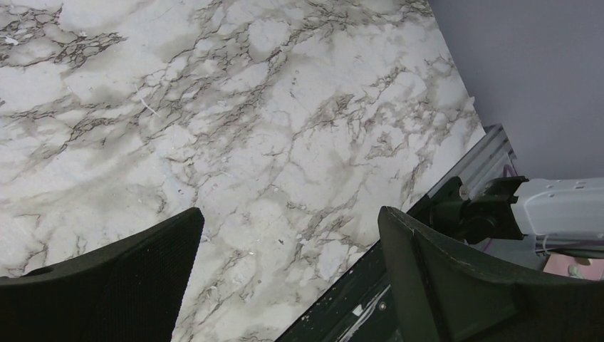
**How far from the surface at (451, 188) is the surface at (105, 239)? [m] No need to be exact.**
0.54

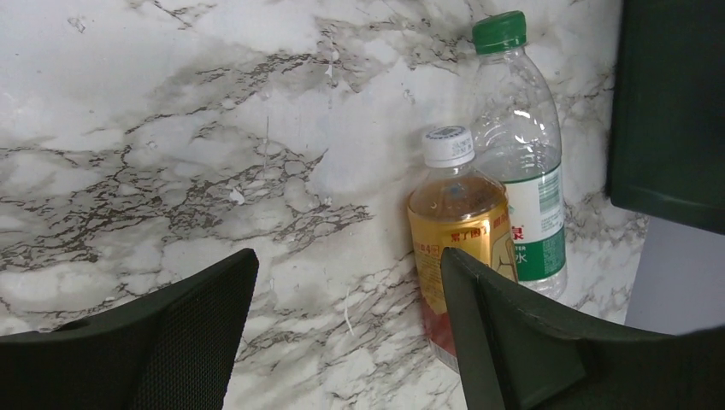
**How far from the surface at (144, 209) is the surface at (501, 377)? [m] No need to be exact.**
0.16

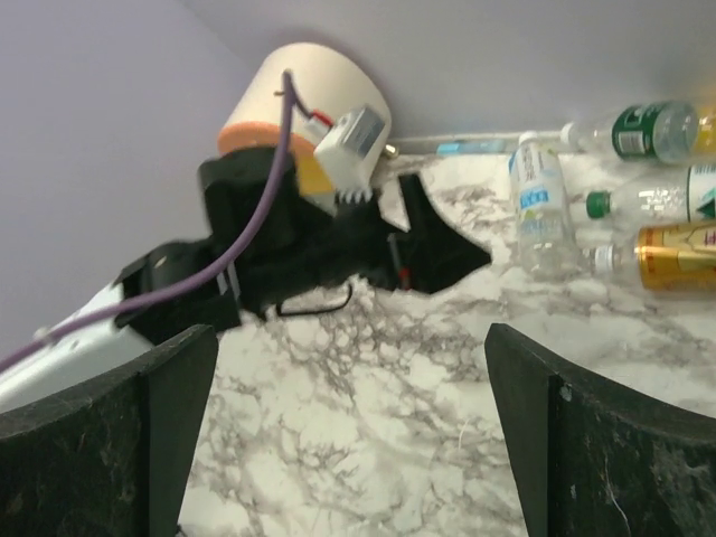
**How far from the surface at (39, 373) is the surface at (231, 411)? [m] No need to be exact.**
0.49

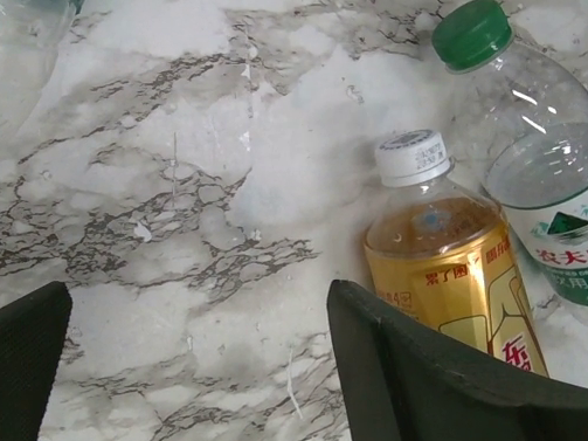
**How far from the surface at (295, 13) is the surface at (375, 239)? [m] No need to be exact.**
0.11

